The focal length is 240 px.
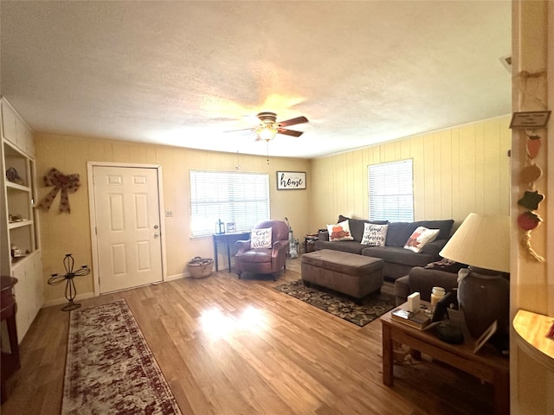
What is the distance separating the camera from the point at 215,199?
4.94m

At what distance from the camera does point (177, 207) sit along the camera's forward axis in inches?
176

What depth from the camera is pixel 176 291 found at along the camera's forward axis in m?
3.79

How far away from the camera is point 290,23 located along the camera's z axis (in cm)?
141

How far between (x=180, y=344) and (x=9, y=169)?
279cm

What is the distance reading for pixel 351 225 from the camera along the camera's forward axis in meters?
5.02

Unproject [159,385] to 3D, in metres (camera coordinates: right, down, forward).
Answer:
(-0.90, 1.36, 1.84)

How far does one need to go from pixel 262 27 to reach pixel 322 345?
2571 mm

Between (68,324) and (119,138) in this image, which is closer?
(68,324)

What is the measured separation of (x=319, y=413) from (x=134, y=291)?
344cm

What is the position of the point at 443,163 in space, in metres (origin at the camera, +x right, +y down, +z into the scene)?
(2.74, -0.72, 3.94)

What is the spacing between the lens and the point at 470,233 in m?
1.38

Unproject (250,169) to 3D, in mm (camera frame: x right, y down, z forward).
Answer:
(-591, -862, 5375)

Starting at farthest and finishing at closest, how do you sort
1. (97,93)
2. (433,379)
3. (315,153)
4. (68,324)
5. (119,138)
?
(315,153)
(119,138)
(68,324)
(97,93)
(433,379)

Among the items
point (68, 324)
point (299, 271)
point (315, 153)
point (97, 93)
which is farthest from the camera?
point (315, 153)

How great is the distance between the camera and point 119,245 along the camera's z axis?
390 cm

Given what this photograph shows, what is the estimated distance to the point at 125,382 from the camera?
1882 millimetres

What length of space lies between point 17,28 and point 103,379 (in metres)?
2.47

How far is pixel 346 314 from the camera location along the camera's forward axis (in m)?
2.83

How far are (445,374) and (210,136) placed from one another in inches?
151

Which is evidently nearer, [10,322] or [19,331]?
[10,322]

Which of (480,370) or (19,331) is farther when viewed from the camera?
(19,331)

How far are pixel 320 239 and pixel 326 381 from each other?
3.42 metres
